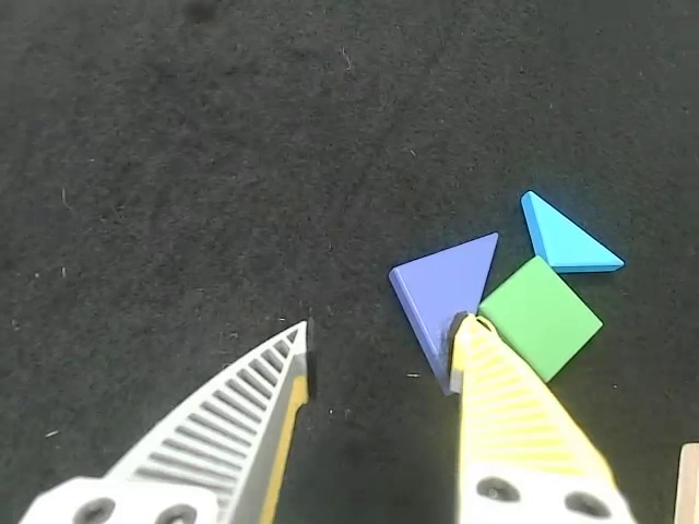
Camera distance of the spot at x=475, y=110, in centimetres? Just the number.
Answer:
22.6
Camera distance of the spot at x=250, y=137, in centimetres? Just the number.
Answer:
20.1
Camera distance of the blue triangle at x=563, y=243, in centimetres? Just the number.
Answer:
19.6
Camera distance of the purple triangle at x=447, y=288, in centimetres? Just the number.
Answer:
17.9
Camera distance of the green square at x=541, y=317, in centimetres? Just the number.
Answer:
18.1
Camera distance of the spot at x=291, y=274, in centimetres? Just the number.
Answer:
18.2
